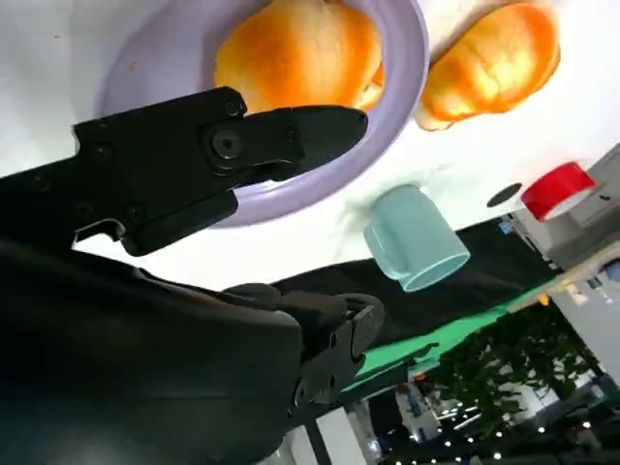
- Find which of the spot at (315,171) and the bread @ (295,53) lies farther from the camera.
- the spot at (315,171)
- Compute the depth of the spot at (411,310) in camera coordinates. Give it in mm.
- around 876 millimetres
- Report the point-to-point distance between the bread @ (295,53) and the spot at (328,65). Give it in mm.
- around 17 millimetres
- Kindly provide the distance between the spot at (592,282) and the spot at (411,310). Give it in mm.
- around 1752 millimetres
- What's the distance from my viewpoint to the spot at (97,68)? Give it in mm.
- around 178 millimetres
